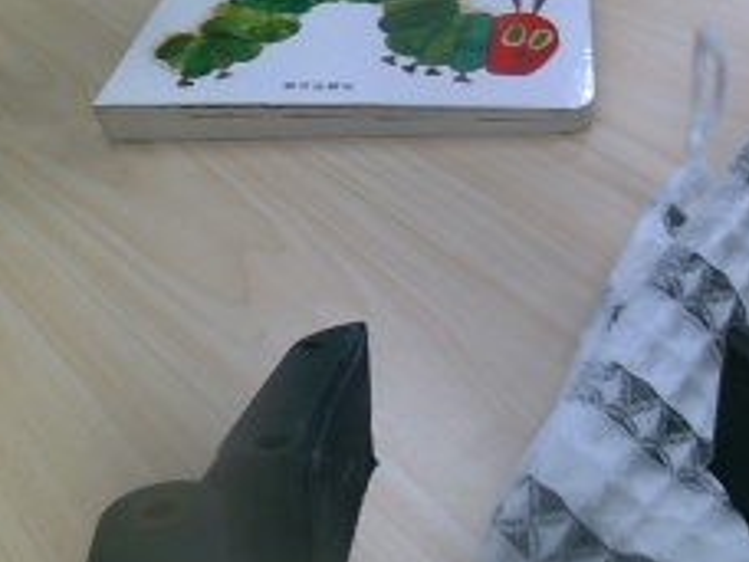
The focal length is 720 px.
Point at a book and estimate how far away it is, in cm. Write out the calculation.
Pixel: (310, 37)
Edges: (134, 42), (588, 32)
Size in the image = sqrt((588 - 134)^2 + (42 - 32)^2) = 454 px
True size ≈ 17.7 cm
Distance = focal length * true size / size in the image = 720 * 17.7 / 454 = 28.1 cm
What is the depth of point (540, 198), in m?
0.230
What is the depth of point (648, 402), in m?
0.155
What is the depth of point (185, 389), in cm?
19.4
